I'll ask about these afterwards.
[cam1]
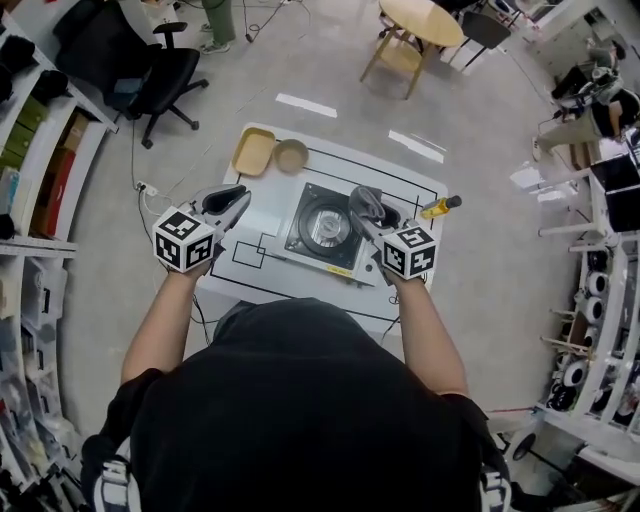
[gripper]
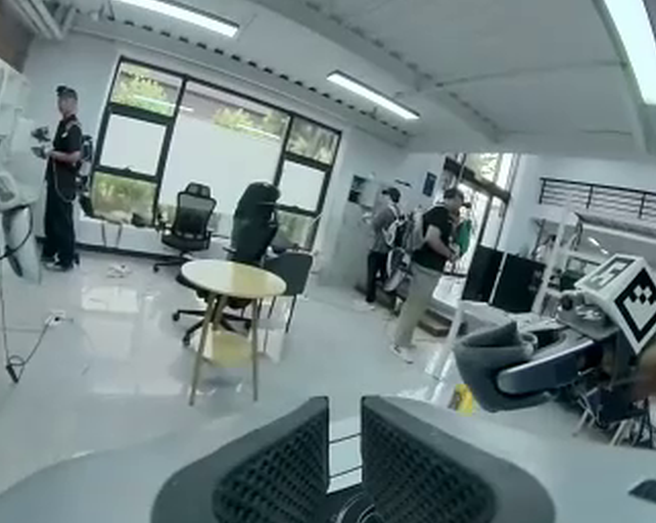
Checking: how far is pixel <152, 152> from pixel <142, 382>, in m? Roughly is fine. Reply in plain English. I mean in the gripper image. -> approx 3.5 meters
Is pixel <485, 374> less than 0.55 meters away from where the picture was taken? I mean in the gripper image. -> yes
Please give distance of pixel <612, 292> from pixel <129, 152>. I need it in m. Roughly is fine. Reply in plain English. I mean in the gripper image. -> Roughly 4.9 meters in a straight line.
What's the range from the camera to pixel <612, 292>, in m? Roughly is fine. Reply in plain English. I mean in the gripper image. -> Depth: 0.2 meters.
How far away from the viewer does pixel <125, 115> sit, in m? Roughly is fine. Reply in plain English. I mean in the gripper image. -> Approximately 3.6 meters.
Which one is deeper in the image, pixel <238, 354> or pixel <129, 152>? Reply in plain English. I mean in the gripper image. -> I think pixel <129, 152>.
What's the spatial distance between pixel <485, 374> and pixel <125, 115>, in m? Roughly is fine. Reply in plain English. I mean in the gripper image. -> I get 5.0 meters.
